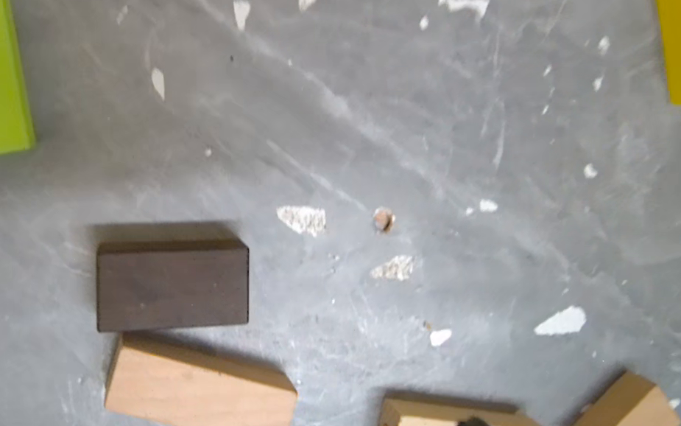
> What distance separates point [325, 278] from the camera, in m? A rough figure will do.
0.23
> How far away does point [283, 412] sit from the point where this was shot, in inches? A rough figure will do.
8
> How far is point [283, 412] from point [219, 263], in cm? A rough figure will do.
6
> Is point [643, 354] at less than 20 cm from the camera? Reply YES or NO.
NO.
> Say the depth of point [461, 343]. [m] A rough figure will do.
0.26
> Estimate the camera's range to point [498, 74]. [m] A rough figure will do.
0.25
